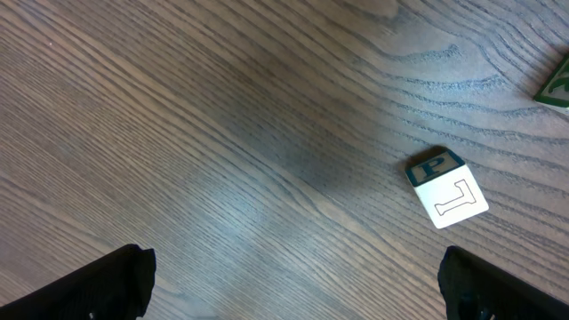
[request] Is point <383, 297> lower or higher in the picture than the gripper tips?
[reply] lower
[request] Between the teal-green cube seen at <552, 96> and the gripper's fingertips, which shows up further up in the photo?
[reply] the teal-green cube seen at <552, 96>
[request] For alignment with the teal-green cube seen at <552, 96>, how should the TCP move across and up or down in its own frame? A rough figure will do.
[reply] right 137 millimeters and up 37 millimeters
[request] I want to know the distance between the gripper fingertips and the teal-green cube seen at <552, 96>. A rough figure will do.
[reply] 161 millimeters
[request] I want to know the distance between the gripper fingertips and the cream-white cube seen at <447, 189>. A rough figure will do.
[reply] 111 millimeters
